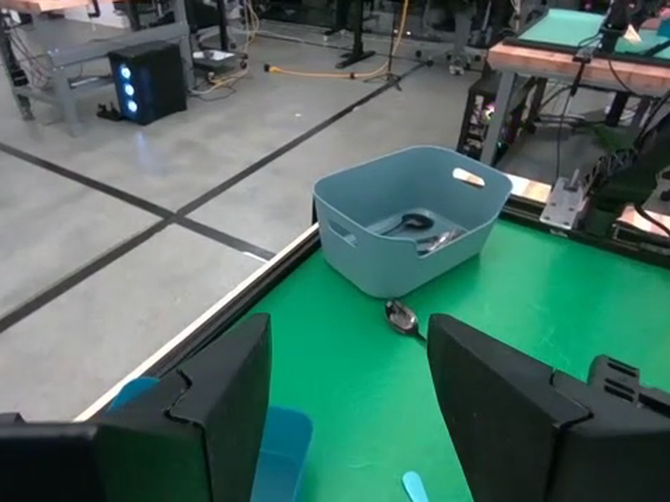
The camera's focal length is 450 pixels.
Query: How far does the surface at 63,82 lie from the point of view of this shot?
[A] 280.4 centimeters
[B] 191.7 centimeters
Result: [A]
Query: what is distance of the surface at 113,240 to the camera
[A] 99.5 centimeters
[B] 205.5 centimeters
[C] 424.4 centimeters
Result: [B]
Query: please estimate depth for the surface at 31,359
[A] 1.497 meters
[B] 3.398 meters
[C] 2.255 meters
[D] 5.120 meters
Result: [A]
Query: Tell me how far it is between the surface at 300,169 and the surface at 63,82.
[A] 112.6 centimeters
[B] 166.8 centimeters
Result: [B]
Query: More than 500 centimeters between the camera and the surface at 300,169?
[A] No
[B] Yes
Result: [A]
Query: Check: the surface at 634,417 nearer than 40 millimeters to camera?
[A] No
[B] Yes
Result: [A]
